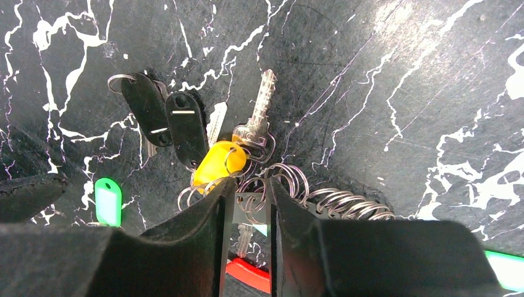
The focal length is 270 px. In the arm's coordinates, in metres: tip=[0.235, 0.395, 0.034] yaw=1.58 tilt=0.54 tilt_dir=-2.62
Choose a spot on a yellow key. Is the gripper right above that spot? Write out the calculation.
Yellow key: pixel (224, 160)
Where the gripper would land: (256, 170)
Gap right in the picture ≈ -0.016 m
Gap up in the picture ≈ 0.009 m
Picture right, in the arm's axes = (cos(yaw), sin(yaw)) = (cos(1.58), sin(1.58)) = (-0.009, 1.000)
Picture up, in the arm's axes = (-sin(yaw), cos(yaw)) = (-1.000, -0.009)
Move = gap right × picture right + gap up × picture up = -0.016 × (-0.009, 1.000) + 0.009 × (-1.000, -0.009) = (-0.009, -0.016) m
Goal = tip + move = (0.235, 0.395) + (-0.009, -0.016) = (0.226, 0.379) m
Length of the move = √((-0.009)² + (-0.016)²) = 0.018 m
Lined up (within 0.02 m)? 0.018 < 0.02, so yes
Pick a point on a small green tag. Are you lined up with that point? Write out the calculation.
Small green tag: pixel (108, 193)
Where the gripper would land: (256, 170)
Gap right in the picture ≈ -0.119 m
Gap up in the picture ≈ -0.035 m
Picture right, in the arm's axes = (cos(yaw), sin(yaw)) = (cos(1.58), sin(1.58)) = (-0.009, 1.000)
Picture up, in the arm's axes = (-sin(yaw), cos(yaw)) = (-1.000, -0.009)
Move = gap right × picture right + gap up × picture up = -0.119 × (-0.009, 1.000) + (-0.035) × (-1.000, -0.009) = (0.036, -0.119) m
Goal = tip + move = (0.235, 0.395) + (0.036, -0.119) = (0.271, 0.276) m
Length of the move = √(0.036² + (-0.119)²) = 0.124 m
Lined up (within 0.02 m)? 0.124 ≥ 0.02, so no
